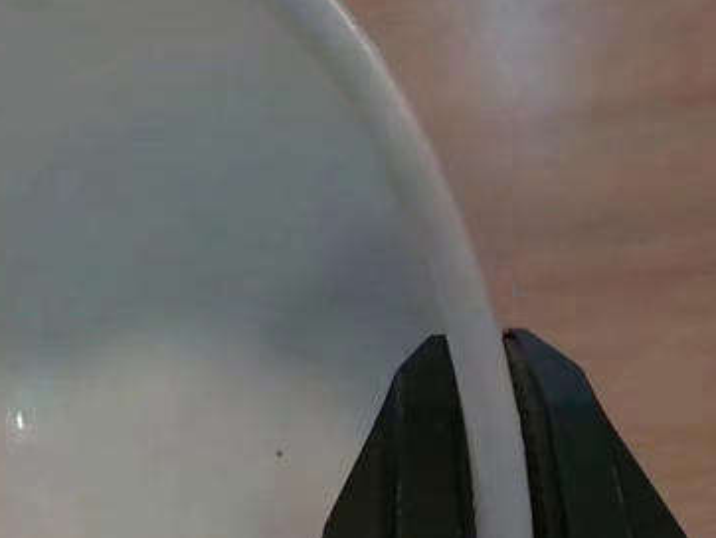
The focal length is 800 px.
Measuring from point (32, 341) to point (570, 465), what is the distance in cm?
11.6

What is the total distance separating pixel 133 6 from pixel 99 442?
78 millimetres

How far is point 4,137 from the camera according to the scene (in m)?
0.131

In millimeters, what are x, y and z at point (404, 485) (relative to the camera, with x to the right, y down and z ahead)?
(4, 19, 72)

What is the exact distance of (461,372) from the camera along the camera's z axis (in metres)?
0.075

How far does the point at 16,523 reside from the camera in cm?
14.5

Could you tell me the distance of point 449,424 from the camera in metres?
0.078

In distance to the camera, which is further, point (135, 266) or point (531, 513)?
point (135, 266)

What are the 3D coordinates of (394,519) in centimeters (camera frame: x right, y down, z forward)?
(0.3, 2.1, 6.9)

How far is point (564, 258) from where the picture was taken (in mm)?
222

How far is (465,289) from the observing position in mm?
71

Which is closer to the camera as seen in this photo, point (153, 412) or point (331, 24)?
point (331, 24)

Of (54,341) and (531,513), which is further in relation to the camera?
(54,341)

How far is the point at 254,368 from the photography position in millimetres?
128

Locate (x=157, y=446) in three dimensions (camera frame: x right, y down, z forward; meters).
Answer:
(-0.034, 0.030, 0.138)

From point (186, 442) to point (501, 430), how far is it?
0.077 m

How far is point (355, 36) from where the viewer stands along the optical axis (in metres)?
0.071

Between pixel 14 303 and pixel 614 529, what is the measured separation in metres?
0.121

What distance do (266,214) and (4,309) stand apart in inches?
2.63

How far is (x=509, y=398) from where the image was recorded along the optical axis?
2.84 inches

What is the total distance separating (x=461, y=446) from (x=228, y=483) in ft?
0.210
